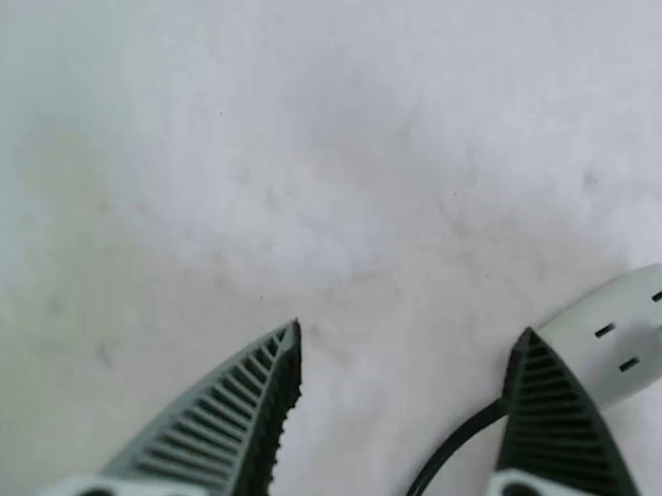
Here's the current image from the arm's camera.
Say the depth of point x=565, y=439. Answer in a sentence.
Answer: It's about 92 millimetres away.
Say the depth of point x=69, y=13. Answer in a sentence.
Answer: It's about 200 millimetres away.
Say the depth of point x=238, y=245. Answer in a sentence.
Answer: It's about 177 millimetres away.
